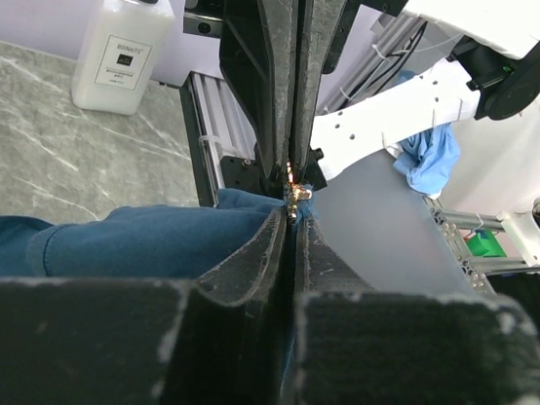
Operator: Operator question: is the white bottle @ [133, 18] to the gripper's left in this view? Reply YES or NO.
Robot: YES
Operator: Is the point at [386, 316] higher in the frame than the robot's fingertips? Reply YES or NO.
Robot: NO.
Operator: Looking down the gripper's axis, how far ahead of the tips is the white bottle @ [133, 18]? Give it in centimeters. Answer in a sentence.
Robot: Depth-wise, along the approach, the white bottle @ [133, 18] lies in front of the fingers by 30.2cm.
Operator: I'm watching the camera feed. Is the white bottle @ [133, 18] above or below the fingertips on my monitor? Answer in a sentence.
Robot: In the picture, the white bottle @ [133, 18] is above the fingertips.
